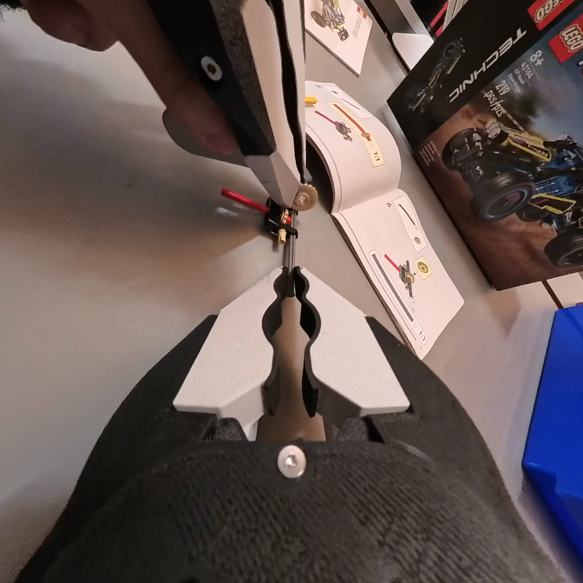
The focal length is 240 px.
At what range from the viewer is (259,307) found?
0.099 m

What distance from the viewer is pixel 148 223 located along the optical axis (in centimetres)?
13.0

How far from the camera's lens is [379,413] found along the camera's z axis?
6.4 centimetres

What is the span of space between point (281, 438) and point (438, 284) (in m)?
0.201

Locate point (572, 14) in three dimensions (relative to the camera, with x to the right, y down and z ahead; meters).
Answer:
(0.199, -0.196, 0.173)

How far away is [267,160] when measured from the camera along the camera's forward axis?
0.105m

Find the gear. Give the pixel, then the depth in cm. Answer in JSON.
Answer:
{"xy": [305, 199], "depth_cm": 15.7}

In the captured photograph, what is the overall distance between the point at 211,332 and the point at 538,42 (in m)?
0.317

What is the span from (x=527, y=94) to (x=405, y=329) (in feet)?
0.721

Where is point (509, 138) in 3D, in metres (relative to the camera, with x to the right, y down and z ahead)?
(0.197, -0.138, 0.221)

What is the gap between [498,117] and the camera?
0.724ft

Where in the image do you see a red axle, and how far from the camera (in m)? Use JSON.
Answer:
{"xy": [240, 199], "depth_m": 0.151}

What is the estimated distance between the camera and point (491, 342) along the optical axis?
25.4cm

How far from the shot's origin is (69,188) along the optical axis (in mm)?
117

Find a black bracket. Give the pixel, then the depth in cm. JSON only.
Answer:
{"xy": [274, 217], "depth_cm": 15.7}

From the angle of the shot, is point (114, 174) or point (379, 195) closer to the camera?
point (114, 174)

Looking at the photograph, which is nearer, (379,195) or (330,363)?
(330,363)

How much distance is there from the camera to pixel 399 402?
65 mm

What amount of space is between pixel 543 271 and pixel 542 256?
0.65 inches

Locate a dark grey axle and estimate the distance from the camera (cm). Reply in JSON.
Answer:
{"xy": [290, 249], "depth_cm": 15.9}

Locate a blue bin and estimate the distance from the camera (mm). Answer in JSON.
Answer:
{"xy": [561, 394], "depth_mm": 248}

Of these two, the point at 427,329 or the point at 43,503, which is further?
the point at 427,329
